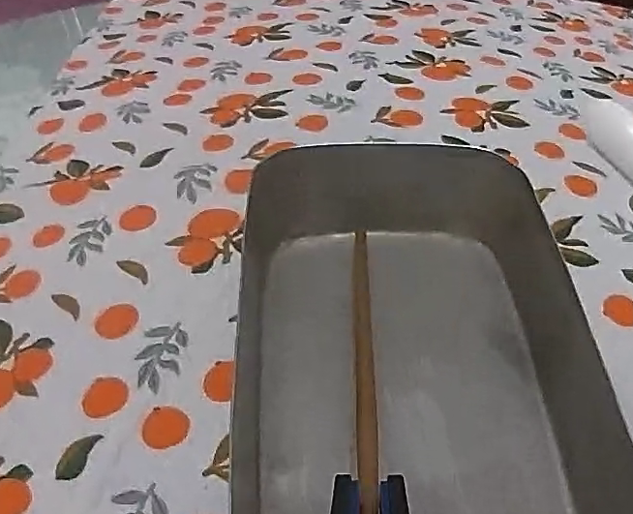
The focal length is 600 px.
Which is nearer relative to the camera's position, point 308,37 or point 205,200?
point 205,200

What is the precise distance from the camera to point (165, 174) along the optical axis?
35.1 cm

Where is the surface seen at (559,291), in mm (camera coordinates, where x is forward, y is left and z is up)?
(227, -98, -12)

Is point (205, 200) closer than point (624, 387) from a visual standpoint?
No

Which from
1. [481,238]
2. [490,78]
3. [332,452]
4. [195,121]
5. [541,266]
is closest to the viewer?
[332,452]

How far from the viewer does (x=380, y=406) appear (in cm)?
22.8

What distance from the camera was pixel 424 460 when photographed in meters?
0.211

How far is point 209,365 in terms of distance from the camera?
248mm

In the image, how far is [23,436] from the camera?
223mm

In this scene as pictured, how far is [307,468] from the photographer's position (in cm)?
20.9

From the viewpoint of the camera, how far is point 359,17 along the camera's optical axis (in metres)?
0.537

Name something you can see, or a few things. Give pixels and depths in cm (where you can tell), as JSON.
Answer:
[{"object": "metal tray", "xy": [602, 423], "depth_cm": 18.0}, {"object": "brown chopstick", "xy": [363, 365]}]

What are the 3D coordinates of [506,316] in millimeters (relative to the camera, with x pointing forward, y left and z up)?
(263, -87, -26)

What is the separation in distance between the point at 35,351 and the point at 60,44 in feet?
1.304

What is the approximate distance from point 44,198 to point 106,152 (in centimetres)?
5.5

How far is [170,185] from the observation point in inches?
13.47

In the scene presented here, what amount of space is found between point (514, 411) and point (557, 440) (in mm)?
22

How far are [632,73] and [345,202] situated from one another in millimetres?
365
